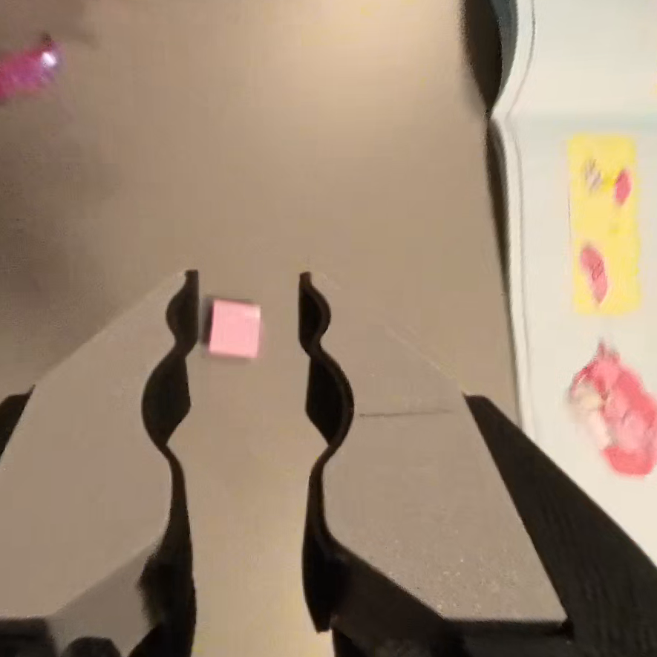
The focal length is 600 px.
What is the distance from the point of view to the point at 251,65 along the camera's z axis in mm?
212

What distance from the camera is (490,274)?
241mm

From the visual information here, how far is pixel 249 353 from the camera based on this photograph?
200 millimetres

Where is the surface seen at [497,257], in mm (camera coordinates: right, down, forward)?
(63, -27, 243)

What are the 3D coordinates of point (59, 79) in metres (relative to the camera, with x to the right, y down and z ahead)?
(-0.089, -0.082, 0.187)

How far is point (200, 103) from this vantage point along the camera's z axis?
204mm

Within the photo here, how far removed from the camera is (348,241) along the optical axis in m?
0.22

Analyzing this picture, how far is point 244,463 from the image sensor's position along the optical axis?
0.20 metres

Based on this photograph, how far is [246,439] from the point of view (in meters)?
0.20

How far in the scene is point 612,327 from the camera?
10.13 inches

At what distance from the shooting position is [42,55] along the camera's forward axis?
0.18 m

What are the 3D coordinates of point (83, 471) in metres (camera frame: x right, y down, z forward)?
(-0.034, 0.020, 0.078)

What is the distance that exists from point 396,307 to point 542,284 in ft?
0.20
